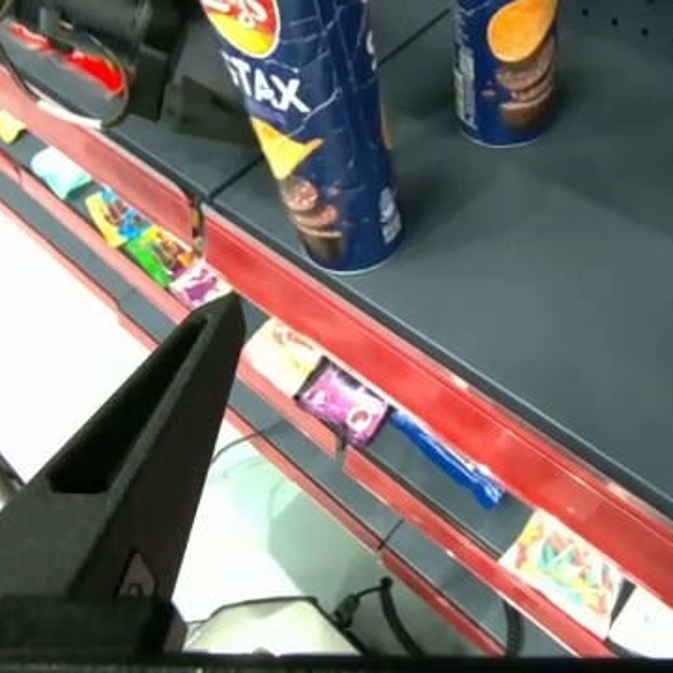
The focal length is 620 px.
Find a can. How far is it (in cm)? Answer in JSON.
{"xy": [503, 68], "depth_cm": 34.7}
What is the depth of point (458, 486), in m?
0.70
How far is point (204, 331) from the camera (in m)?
0.11
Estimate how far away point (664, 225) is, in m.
0.35
